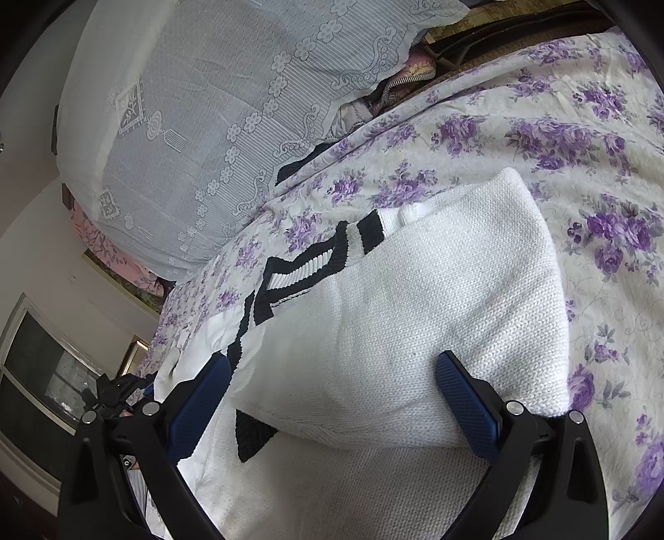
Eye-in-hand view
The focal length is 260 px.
(1) How far back from the lens is the surface at (284, 132)? (Unit: inches)
Solution: 19.6 inches
(2) what is distance of the surface at (247, 374) to the camera
(Unit: inches)
Solution: 8.0 inches
(3) Are the camera and the surface at (445, 318) separated by more than 7 inches?
Solution: no
(4) How far off is the surface at (472, 146) from whoever took this picture? (Unit: inches)
Solution: 6.8 inches
(5) Length of the straight line joining the surface at (515, 230) and the surface at (445, 318)? (Unit: inches)
Solution: 2.5 inches
(6) Work out how far the surface at (492, 275) is from the camera's viewpoint. (Unit: inches)
Solution: 4.4 inches
